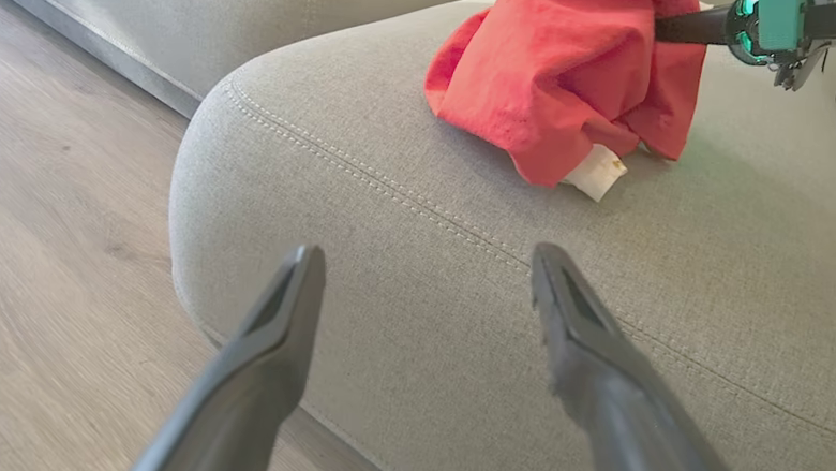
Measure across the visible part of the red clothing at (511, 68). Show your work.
True size ≈ 14.7 cm
Opposite edges: (425, 89), (653, 36)
Size in the image = √((653 - 425)² + (89 - 36)²) = 234 px
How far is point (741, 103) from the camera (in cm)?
52.1
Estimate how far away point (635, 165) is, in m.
0.358
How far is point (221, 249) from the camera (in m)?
0.398
